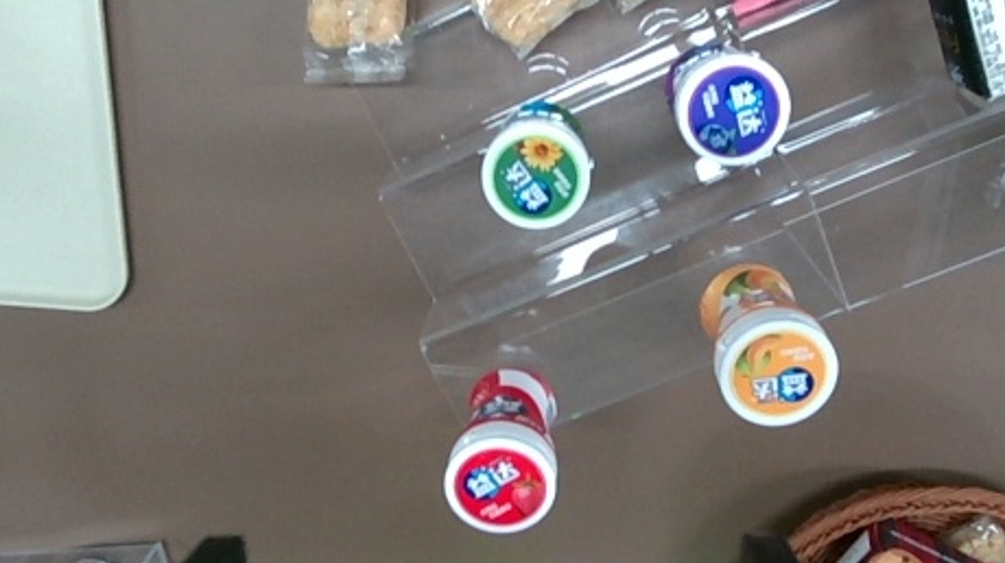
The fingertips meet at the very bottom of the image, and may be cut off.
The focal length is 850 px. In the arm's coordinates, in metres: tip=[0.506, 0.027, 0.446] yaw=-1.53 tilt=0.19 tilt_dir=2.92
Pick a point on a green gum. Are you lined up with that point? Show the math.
Green gum: pixel (536, 173)
Going straight down, the gripper lands at: (565, 186)
Offset right in the image ≈ -0.015 m
Offset up in the image ≈ 0.008 m
Image right, in the arm's axes = (cos(yaw), sin(yaw)) = (cos(-1.53), sin(-1.53)) = (0.041, -0.999)
Image up, in the arm's axes = (-sin(yaw), cos(yaw)) = (0.999, 0.041)
Move = offset right * image right + offset up * image up = -0.015 * (0.041, -0.999) + 0.008 * (0.999, 0.041) = (0.007, 0.015) m
Goal = tip + move = (0.506, 0.027) + (0.007, 0.015) = (0.513, 0.042) m
Distance to move = sqrt(0.007^2 + 0.015^2) = 0.017 m
Lined up (within 0.02 m)? 0.017 < 0.02, so yes
